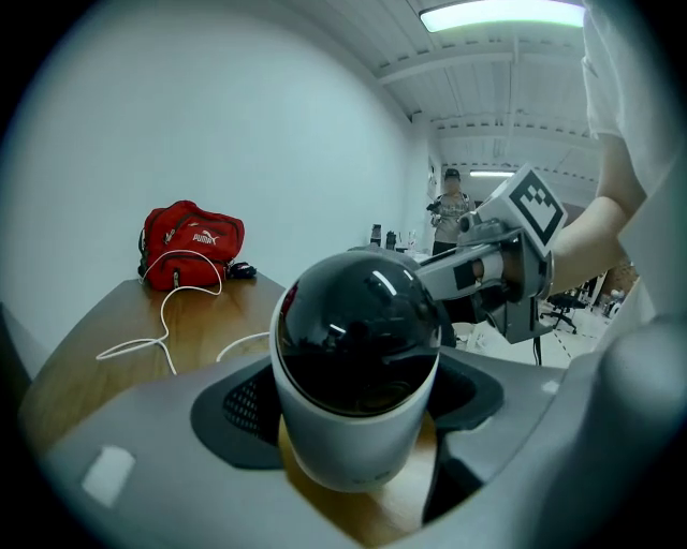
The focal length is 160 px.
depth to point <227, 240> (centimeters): 50.7
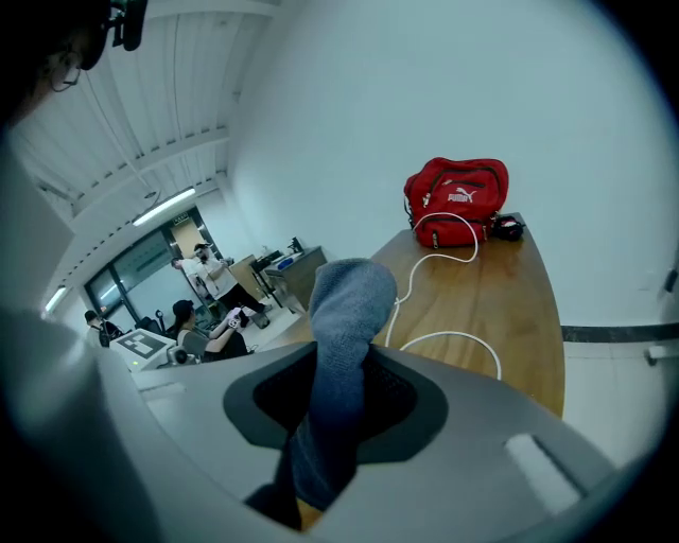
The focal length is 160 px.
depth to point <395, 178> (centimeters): 76.7
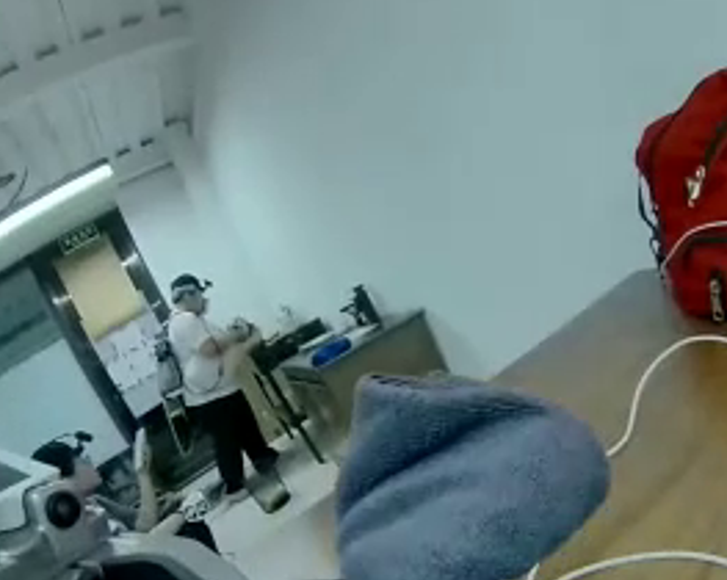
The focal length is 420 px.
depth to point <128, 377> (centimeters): 386.2
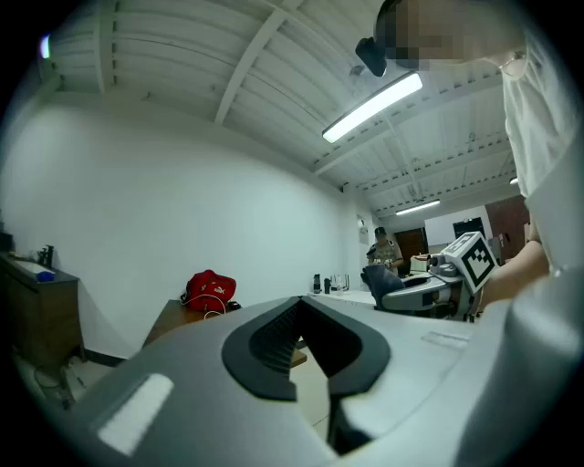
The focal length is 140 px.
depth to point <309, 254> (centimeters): 192.8
